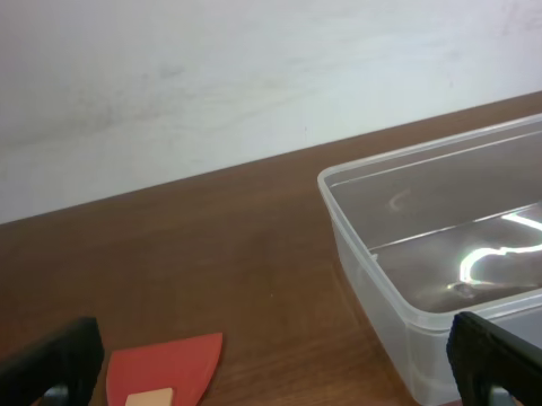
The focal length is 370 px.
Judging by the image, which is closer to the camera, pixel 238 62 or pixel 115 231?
pixel 115 231

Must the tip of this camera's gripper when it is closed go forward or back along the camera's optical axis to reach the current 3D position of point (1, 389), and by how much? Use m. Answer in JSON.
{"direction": "back", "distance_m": 0.032}

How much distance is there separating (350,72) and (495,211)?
0.33 meters

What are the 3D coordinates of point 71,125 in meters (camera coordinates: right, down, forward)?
(-0.300, -0.117, 0.557)

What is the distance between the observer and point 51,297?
414 mm

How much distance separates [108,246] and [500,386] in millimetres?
484

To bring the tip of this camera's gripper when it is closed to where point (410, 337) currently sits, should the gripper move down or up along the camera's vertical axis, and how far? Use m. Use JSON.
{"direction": "down", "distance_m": 0.038}

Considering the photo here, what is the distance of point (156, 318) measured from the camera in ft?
1.16

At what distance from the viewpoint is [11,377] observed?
6.5 centimetres

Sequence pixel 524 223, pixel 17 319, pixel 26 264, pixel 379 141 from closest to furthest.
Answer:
pixel 524 223
pixel 17 319
pixel 26 264
pixel 379 141

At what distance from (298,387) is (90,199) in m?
0.49

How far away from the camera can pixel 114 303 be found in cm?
38.3

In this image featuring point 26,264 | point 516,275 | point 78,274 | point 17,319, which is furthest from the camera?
point 26,264

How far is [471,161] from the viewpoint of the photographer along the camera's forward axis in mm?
340

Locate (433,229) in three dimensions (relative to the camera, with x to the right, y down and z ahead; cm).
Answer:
(16.6, 2.7, 37.0)

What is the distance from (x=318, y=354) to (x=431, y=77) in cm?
52.6

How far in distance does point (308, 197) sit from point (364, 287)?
231 mm

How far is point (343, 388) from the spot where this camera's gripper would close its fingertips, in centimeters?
19.4

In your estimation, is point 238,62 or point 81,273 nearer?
point 81,273

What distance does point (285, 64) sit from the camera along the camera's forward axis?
0.57 meters

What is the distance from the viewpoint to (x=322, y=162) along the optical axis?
1.878 feet

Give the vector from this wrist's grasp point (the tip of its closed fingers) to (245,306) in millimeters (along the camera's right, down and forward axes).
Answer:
(-24, 62, 246)

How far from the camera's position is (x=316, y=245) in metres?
0.40

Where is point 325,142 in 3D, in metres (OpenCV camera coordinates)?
(0.096, -0.105, 0.637)

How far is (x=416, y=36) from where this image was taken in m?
0.58

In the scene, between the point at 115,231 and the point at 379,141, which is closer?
the point at 115,231

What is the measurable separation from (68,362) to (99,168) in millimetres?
567
